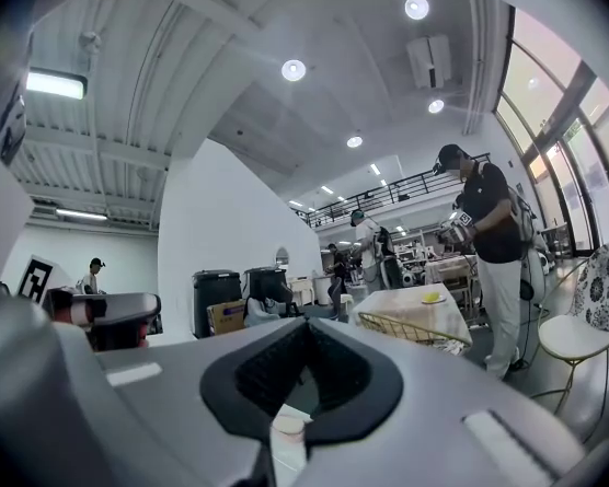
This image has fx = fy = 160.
**Does point (x=266, y=122) lie beyond 8m of the camera?**
no

**Guess how far point (x=428, y=139) is from the lens.**
4.46m

**Camera distance of point (x=244, y=147)?**
5.54m

**Work out how far point (x=313, y=129) is from the camera's viewpoint.**
5.10m

